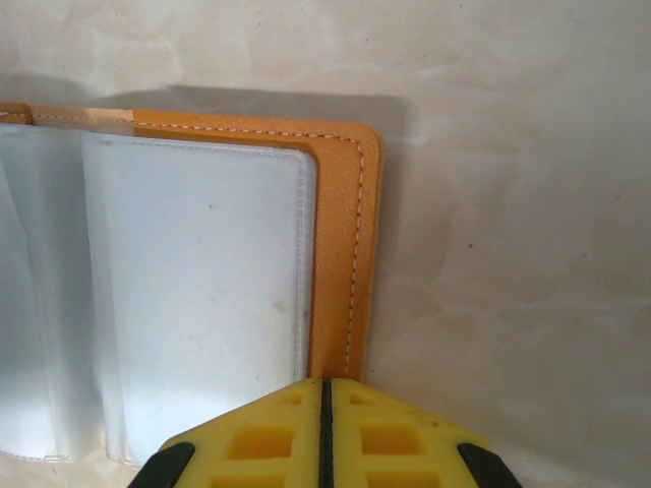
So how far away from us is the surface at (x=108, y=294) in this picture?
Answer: 10.3 cm
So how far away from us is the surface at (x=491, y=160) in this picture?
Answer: 7.4 cm
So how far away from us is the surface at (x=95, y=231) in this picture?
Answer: 10.0 cm
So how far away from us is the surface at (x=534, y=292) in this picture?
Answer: 7.6 cm
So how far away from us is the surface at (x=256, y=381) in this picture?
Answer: 9.6 cm
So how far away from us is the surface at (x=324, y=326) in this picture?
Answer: 8.9 cm
